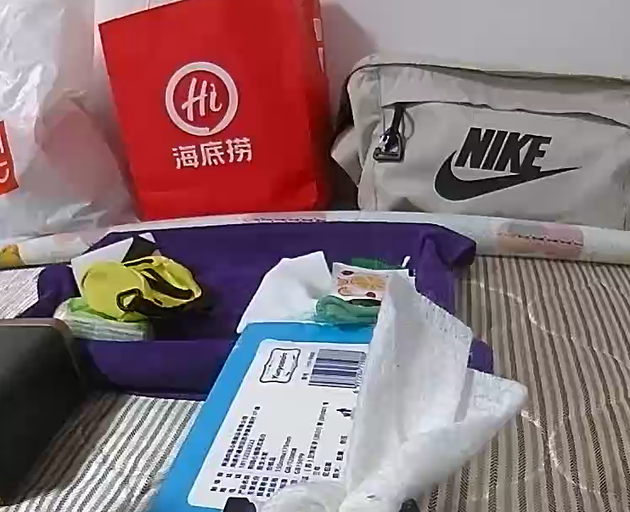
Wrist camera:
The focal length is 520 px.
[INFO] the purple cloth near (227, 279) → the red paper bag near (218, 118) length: 0.20 metres
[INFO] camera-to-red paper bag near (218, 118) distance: 0.56 metres
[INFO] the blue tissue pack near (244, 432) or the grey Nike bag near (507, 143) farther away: The grey Nike bag
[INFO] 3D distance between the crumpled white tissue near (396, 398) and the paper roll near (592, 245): 0.40 metres
